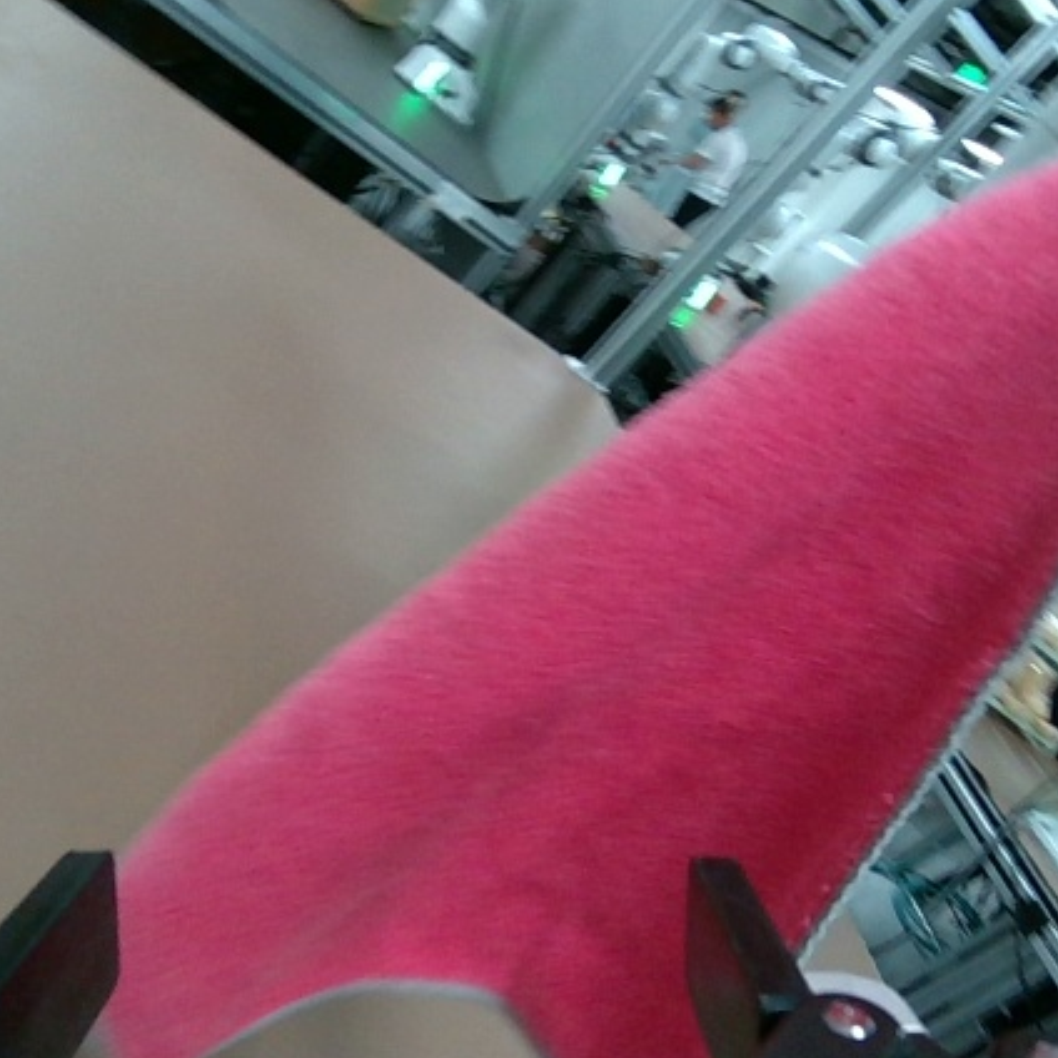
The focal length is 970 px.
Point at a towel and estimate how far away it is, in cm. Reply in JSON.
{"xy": [722, 647], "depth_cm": 21.5}
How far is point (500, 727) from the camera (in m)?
0.22
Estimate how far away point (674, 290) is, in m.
1.43
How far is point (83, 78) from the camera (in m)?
1.01
